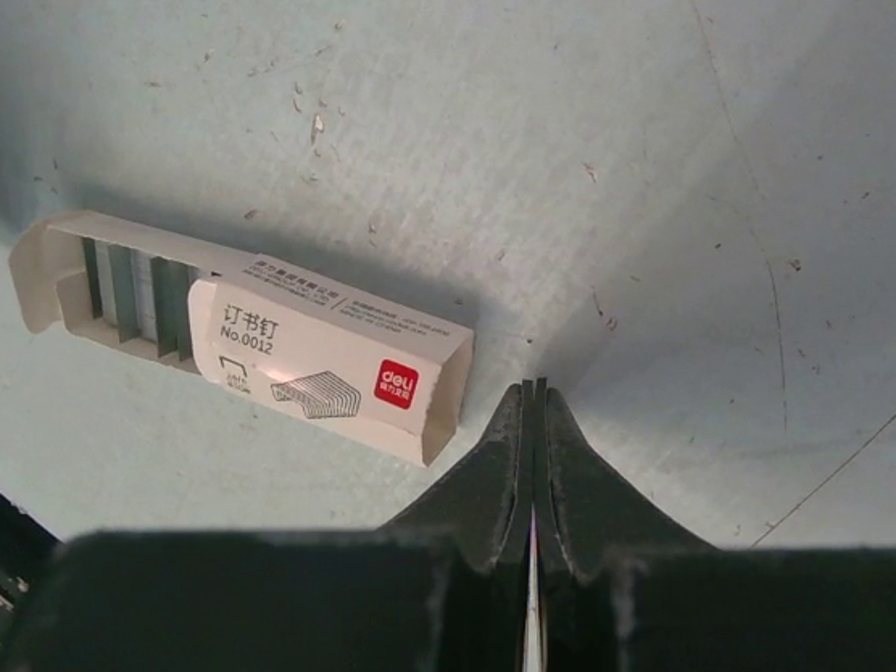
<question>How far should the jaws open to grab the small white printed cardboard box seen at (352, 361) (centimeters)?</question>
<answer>3.1 cm.</answer>
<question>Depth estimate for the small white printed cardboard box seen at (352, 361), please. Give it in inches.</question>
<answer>5.6 in.</answer>
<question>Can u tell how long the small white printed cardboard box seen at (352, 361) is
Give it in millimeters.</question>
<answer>112 mm.</answer>
